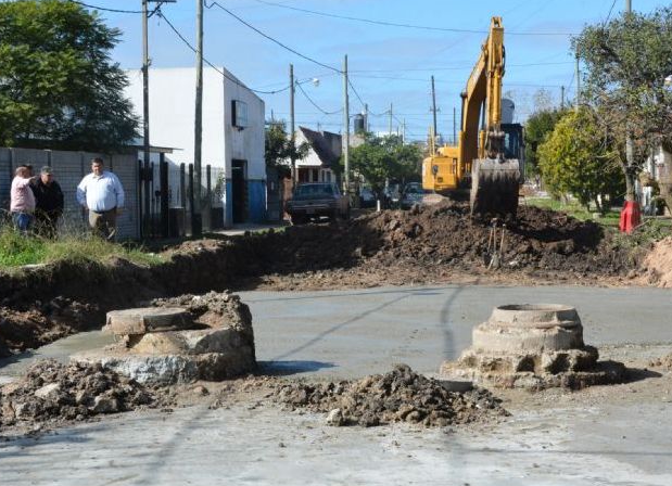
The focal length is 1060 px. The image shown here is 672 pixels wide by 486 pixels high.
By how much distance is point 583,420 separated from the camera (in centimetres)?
822

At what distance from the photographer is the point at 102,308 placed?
1496 cm

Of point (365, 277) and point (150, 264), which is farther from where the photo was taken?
point (365, 277)

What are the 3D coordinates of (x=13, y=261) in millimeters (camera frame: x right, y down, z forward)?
(-4449, 263, 14747)

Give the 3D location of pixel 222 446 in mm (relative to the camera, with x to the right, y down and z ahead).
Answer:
(-795, 1420, 7397)

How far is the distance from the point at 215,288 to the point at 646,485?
1563 cm

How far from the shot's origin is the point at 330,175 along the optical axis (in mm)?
78226

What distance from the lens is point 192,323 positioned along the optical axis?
10.5m

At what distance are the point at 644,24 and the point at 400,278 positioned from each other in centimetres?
1219

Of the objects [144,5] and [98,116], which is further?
[144,5]

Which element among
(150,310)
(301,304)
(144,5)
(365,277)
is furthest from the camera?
(144,5)

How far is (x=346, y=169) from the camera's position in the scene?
62.0 metres

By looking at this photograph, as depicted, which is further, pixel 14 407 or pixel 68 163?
pixel 68 163

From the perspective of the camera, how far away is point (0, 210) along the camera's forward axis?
20273 mm

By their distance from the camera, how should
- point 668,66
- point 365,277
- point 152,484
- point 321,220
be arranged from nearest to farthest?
point 152,484 < point 365,277 < point 668,66 < point 321,220

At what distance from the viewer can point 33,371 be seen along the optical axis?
30.4 feet

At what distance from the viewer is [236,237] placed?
26.5 m

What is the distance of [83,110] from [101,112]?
51 cm

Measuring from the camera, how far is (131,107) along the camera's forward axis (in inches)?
1185

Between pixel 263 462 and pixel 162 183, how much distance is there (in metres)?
22.7

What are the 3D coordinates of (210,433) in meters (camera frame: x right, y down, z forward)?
(-0.93, 1.41, 7.83)

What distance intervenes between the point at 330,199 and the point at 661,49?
16325mm

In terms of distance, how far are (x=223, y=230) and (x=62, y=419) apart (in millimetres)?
29970
